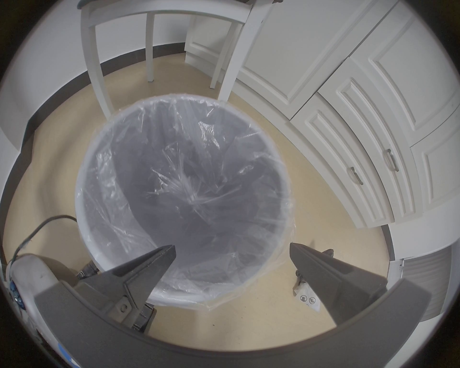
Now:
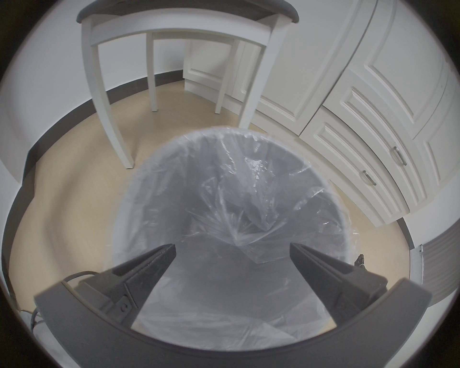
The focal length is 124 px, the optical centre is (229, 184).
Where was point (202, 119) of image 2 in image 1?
[195, 92]
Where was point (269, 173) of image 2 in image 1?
[221, 138]
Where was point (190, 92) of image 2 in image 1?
[189, 65]
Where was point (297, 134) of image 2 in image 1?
[289, 118]
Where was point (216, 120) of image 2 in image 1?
[209, 94]
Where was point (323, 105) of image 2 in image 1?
[318, 92]
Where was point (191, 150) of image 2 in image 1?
[148, 111]
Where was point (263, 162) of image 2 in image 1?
[216, 126]
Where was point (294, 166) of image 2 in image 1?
[242, 131]
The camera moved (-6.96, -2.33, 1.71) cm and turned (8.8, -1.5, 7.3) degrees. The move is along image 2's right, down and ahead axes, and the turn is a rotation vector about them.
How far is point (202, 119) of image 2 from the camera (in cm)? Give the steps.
Same point in image 1: (195, 92)
Lens distortion: too large to triangulate
Estimated depth ≈ 54.4 cm
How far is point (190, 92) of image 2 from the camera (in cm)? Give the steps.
Same point in image 1: (189, 65)
Lens distortion: too large to triangulate
Estimated depth ≈ 69.8 cm
